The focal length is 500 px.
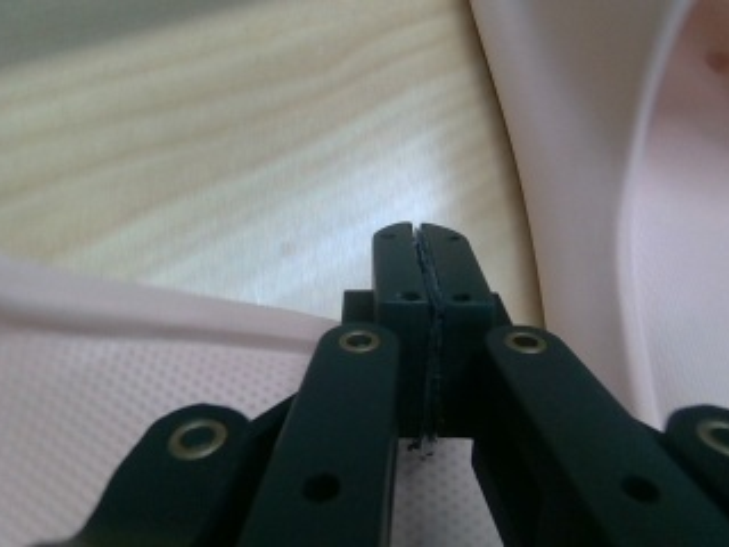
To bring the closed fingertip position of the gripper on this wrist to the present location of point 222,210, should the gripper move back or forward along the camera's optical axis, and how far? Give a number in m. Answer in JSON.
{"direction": "forward", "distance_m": 0.022}

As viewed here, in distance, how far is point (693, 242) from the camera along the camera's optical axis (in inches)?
5.00

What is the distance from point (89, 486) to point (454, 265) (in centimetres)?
8.9

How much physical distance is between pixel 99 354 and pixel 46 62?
83 mm

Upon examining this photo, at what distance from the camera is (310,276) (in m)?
0.13

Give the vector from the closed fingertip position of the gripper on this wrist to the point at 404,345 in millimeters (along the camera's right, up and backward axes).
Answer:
(-7, -10, 27)

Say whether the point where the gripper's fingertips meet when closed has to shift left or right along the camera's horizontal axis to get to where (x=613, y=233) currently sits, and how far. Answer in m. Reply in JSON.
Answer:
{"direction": "right", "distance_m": 0.048}

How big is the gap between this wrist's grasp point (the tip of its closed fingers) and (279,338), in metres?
0.04

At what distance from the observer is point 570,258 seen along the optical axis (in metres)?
0.13

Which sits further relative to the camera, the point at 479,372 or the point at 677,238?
the point at 677,238

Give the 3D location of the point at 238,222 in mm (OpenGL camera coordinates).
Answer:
(-34, 14, -133)

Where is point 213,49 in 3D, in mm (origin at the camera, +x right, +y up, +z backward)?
(-45, 68, -150)

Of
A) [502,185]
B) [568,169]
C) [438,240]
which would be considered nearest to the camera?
[438,240]

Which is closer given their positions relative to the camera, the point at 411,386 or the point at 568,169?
the point at 411,386

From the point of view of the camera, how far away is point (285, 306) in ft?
0.42

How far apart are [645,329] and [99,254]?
0.13m

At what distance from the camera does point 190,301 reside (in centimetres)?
12.3

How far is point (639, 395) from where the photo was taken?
109 millimetres

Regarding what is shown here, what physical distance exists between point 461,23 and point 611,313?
11.8 centimetres

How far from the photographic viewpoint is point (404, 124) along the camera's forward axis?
15.5 centimetres

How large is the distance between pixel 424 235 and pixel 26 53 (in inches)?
4.75

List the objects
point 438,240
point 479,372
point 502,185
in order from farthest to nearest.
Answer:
1. point 502,185
2. point 438,240
3. point 479,372

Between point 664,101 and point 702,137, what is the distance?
1.7 cm

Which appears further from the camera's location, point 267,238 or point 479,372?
point 267,238

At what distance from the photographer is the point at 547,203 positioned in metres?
0.14

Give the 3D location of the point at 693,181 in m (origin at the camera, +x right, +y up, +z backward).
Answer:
(0.095, 0.027, -0.138)

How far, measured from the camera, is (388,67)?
0.531ft
